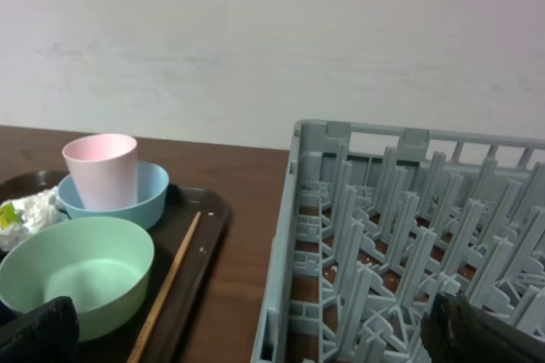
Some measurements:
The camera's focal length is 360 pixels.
Aiming the end effector at the black tray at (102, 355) requires, in the camera image, a move down.
Aiming the end effector at the chopstick requires, in the camera image, a move down.
In the photo, the black tray is found to the left of the gripper.
Lining my fingers up with the chopstick takes a sideways move of 8.2 centimetres to the left.
From where the picture was taken, the chopstick is about 25.7 centimetres away.
